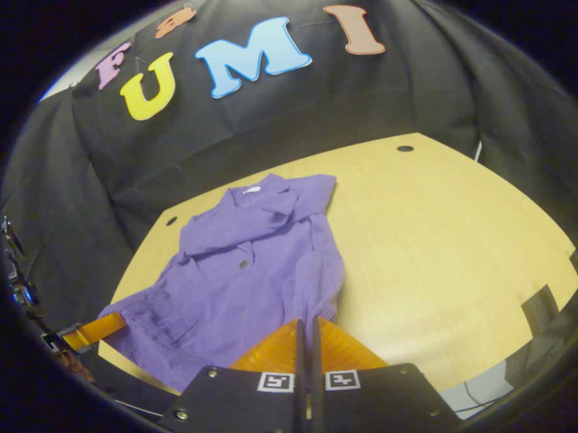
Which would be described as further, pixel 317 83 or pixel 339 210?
pixel 317 83

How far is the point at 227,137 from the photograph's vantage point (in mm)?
639

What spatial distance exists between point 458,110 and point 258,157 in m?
0.732

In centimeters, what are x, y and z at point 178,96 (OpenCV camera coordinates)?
(-41.0, -49.4, 54.7)

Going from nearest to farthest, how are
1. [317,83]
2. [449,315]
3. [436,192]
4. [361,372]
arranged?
1. [361,372]
2. [449,315]
3. [436,192]
4. [317,83]

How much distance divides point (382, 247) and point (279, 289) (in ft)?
0.520

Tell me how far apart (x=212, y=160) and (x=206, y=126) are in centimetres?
14.7

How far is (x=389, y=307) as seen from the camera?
196 millimetres

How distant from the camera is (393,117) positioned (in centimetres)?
53.3

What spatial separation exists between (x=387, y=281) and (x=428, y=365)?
0.439 feet

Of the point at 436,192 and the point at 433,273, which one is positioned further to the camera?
the point at 436,192

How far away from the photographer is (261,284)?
267mm

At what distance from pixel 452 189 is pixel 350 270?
27.9cm

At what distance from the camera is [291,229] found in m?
0.352

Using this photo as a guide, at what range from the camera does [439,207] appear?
0.284 metres

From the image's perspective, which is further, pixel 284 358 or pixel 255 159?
pixel 255 159

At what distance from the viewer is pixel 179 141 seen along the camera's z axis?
25.90 inches

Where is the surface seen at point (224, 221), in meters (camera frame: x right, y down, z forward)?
(-0.139, 0.011, 0.433)

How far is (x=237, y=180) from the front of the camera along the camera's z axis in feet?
2.421

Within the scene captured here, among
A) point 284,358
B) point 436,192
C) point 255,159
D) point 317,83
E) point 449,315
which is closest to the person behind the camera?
point 284,358

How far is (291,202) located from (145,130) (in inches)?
29.25

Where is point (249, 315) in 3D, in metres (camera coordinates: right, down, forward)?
(-0.052, 0.136, 0.225)

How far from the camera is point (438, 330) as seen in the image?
0.478ft
